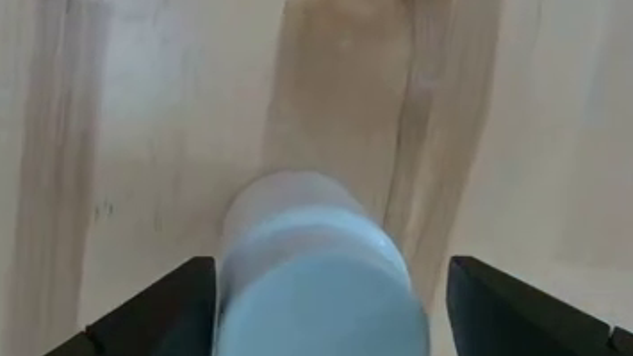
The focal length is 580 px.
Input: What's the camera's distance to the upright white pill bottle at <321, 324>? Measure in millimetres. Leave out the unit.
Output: 93
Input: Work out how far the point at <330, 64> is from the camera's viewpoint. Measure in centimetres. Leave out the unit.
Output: 15.6
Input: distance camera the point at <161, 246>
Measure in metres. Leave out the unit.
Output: 0.159
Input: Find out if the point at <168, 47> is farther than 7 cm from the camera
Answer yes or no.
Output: yes
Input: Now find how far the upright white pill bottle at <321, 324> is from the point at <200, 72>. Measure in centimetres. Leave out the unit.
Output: 8.5
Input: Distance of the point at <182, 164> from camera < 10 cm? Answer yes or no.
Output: no
